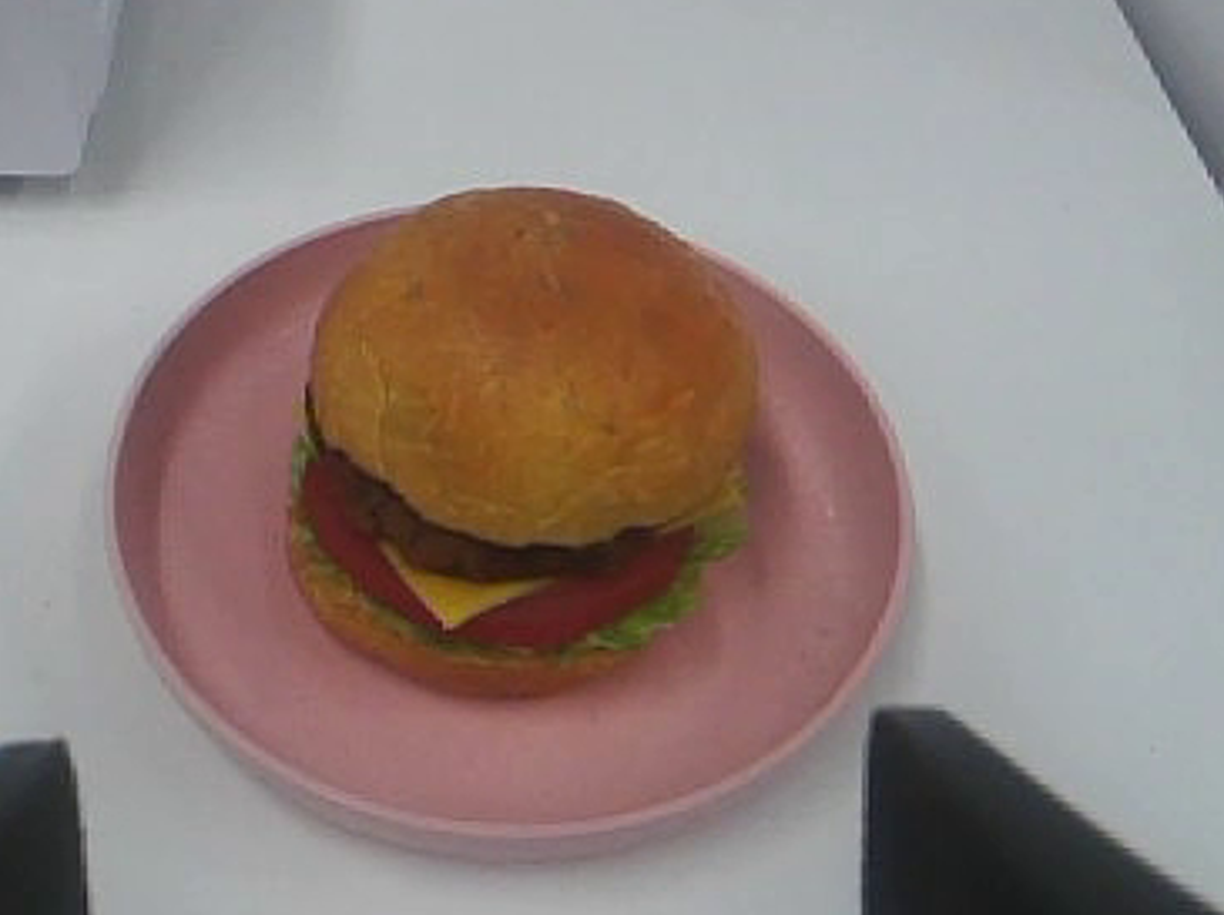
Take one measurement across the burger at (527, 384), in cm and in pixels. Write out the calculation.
True size ≈ 12.0 cm
Opposite edges: (503, 694), (543, 189)
Size in pixels = √((543 − 503)² + (694 − 189)²) = 507 px
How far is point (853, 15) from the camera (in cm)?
63.0
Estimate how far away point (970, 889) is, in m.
0.099
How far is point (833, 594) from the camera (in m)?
0.427
